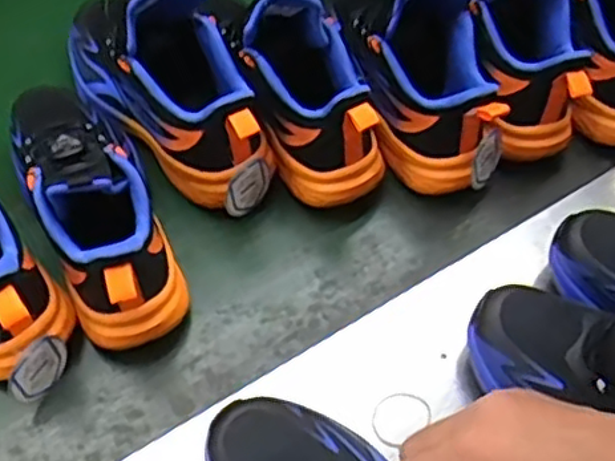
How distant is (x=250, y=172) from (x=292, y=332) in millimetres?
126

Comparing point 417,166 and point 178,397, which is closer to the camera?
point 178,397

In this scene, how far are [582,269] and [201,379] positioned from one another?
27.4 cm

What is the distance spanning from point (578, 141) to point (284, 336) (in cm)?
30.9

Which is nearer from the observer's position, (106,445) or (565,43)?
(106,445)

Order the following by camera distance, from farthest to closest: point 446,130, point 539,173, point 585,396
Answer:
1. point 539,173
2. point 446,130
3. point 585,396

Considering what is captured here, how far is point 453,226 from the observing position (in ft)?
2.037

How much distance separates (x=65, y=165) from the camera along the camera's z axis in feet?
1.648

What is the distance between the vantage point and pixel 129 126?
63.3 centimetres

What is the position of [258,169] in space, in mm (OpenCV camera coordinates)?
(-38, -48, 599)

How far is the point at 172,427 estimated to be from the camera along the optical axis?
0.521 meters

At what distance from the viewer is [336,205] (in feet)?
2.004

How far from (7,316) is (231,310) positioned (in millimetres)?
167

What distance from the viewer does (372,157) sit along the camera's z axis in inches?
23.80

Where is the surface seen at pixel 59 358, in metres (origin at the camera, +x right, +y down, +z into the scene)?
(-0.170, 0.087, 0.528)

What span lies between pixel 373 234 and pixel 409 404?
156 mm

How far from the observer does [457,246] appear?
60.6 cm

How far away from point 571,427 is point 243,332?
0.292 m

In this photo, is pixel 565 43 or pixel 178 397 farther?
pixel 565 43

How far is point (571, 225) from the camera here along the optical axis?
21.10 inches

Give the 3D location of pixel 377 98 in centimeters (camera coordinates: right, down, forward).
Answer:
(5.8, -10.8, 62.6)

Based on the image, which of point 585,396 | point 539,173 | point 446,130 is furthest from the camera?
point 539,173

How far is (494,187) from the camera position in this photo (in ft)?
2.106
